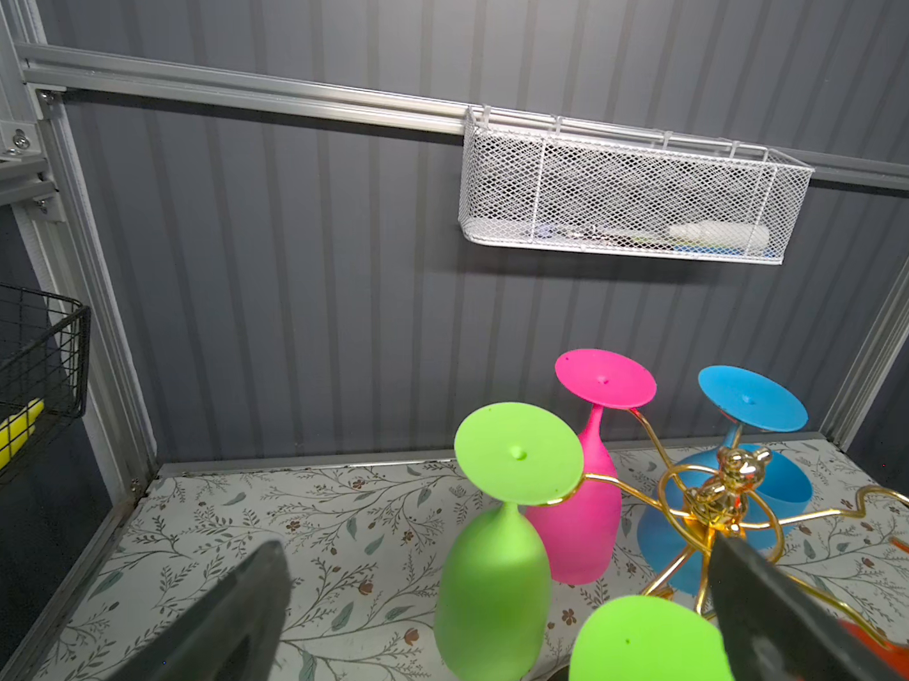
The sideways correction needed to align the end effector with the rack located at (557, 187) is 6.3 cm right.
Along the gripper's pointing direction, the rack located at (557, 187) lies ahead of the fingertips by 37.9 cm.
